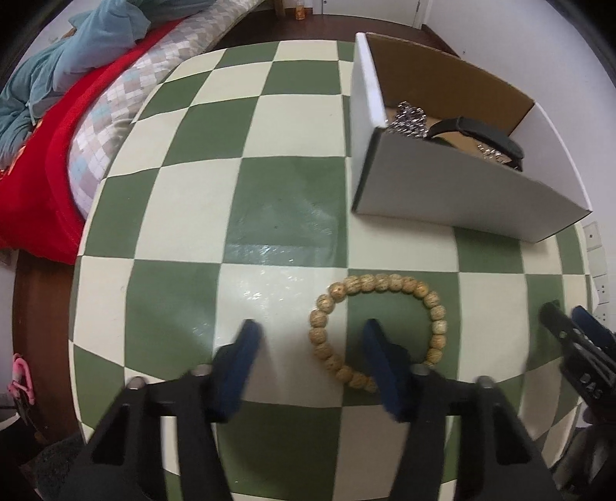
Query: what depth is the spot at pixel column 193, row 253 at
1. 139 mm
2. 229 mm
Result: 1. 139 mm
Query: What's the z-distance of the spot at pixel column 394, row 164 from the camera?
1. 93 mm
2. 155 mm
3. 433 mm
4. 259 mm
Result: 1. 93 mm
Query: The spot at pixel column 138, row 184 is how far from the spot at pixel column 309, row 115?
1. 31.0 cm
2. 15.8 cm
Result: 2. 15.8 cm
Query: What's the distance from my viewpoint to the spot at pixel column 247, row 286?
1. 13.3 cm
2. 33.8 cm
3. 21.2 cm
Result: 1. 13.3 cm
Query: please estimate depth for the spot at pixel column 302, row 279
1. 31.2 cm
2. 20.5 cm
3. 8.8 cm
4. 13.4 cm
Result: 4. 13.4 cm
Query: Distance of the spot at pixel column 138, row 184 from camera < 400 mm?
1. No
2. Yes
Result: 2. Yes
